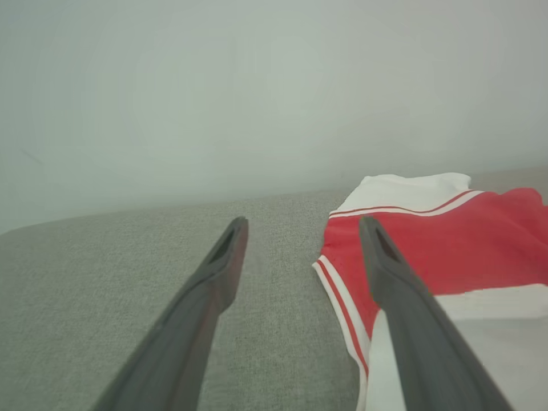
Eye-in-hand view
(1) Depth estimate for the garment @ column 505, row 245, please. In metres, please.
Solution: about 0.215 m
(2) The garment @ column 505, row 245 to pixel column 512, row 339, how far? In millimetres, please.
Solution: about 90 mm
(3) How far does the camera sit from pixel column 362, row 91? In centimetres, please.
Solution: about 39.7 cm
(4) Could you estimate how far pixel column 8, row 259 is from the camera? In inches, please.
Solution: about 11.2 in
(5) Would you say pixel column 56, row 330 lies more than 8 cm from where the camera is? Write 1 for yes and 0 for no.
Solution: 1
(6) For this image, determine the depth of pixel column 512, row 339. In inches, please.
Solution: about 6.2 in
